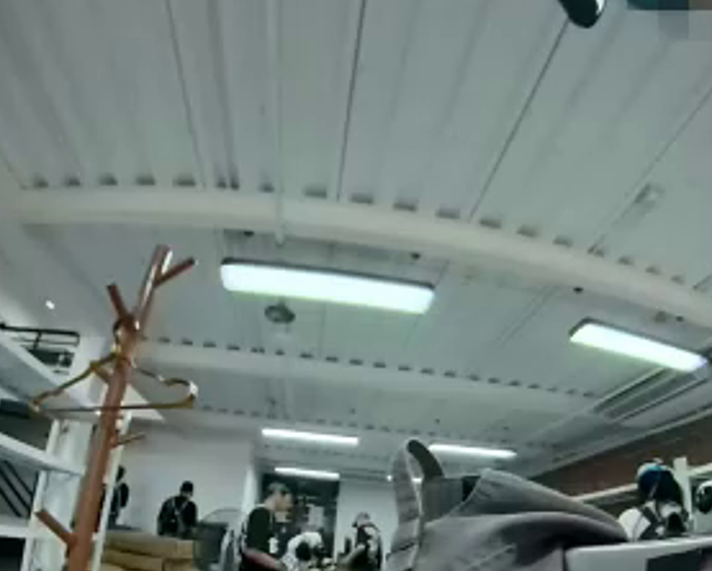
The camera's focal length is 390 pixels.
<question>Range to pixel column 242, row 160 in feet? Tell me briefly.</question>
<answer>Approximately 6.6ft.</answer>
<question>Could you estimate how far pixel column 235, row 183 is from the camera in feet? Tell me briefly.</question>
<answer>Maybe 7.0ft.</answer>
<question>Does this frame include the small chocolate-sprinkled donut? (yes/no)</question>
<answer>No.</answer>
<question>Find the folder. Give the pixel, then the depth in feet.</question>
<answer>I'd need a view that shows the folder, and this one doesn't.</answer>
